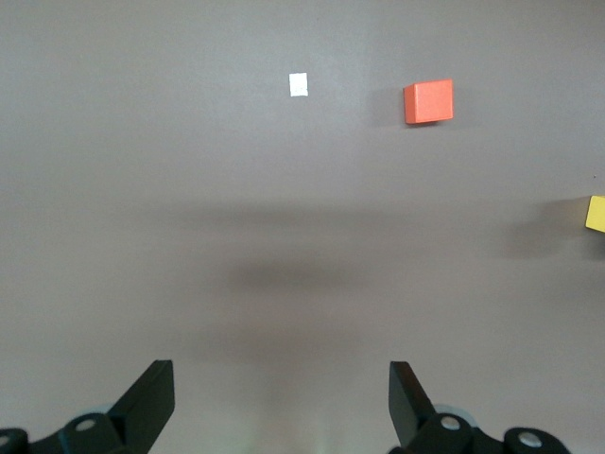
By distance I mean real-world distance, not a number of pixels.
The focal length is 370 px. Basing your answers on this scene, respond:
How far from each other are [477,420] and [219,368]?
472 millimetres

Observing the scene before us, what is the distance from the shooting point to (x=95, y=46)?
0.484m

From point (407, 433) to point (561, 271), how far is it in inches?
23.44

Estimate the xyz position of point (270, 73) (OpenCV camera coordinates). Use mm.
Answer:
(-47, -215, 499)

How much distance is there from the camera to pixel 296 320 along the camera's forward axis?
1.958 ft

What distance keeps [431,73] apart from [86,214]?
0.539 meters

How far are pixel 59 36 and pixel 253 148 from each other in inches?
11.46

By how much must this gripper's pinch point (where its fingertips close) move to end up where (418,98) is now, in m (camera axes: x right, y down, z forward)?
(0.155, -0.232, 0.303)

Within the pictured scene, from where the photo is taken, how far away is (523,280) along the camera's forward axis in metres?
0.589

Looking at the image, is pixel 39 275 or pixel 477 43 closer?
pixel 477 43

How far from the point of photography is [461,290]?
0.591 metres

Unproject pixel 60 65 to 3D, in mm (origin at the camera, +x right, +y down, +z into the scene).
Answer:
(-330, -223, 489)

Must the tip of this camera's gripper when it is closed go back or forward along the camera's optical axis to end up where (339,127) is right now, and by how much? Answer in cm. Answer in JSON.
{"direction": "forward", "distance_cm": 35.6}

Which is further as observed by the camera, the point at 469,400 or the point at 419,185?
the point at 469,400

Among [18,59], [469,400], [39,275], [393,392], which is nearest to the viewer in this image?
[393,392]

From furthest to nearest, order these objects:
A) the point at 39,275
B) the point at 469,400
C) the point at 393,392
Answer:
1. the point at 469,400
2. the point at 39,275
3. the point at 393,392

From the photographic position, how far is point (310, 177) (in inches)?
21.17

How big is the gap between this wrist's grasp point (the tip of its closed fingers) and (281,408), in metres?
0.540

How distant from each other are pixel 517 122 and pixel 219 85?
42.6 cm

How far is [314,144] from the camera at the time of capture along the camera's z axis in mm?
525

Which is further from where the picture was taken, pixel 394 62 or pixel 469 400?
pixel 469 400

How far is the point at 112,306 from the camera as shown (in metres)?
0.583

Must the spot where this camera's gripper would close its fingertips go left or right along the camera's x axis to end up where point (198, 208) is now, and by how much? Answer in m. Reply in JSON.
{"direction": "left", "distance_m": 0.148}

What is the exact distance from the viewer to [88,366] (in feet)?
2.002

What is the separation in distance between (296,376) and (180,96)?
1.573 feet

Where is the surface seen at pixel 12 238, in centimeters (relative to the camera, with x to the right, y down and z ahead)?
(-44.4, 1.2, 55.0)

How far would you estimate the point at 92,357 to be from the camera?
606 mm
